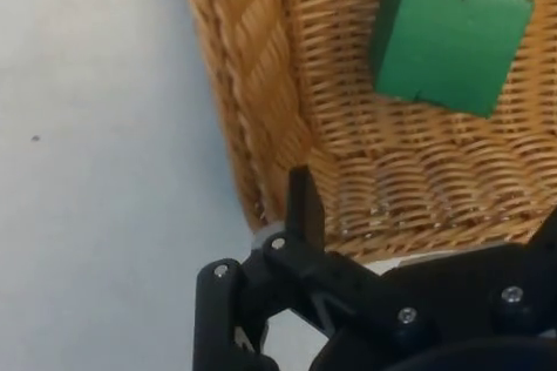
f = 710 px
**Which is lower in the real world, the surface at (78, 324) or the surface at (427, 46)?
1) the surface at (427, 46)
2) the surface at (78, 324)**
2)

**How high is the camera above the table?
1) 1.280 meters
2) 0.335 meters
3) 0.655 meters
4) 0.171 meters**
2)

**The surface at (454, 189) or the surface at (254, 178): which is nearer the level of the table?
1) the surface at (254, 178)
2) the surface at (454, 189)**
2)

